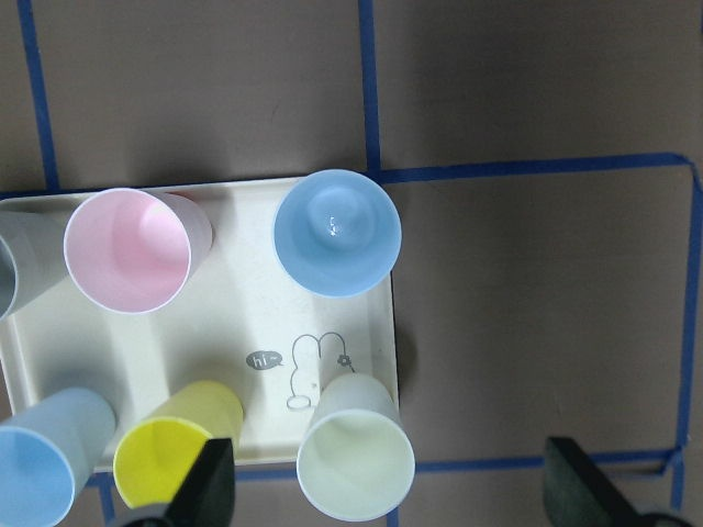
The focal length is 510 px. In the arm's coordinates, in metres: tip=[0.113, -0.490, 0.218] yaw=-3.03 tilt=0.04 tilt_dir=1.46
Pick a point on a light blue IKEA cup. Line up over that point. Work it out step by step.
Light blue IKEA cup: at (337, 235)
Where the gripper would land: (375, 294)
Error right in the image ≈ -0.027 m
Error up in the image ≈ 0.046 m
Image right, in the arm's axes = (cos(yaw), sin(yaw)) = (cos(-3.03), sin(-3.03)) = (-0.994, -0.111)
Image up, in the arm's axes = (-sin(yaw), cos(yaw)) = (0.111, -0.994)
Move = error right · image right + error up · image up = -0.027 · (-0.994, -0.111) + 0.046 · (0.111, -0.994) = (0.032, -0.043) m
Goal = tip + move = (0.113, -0.490) + (0.032, -0.043) = (0.145, -0.533) m
Length of the move = √(0.032² + (-0.043)²) = 0.054 m
Lined up before moving (within 0.02 m)? 0.054 ≥ 0.02, so no
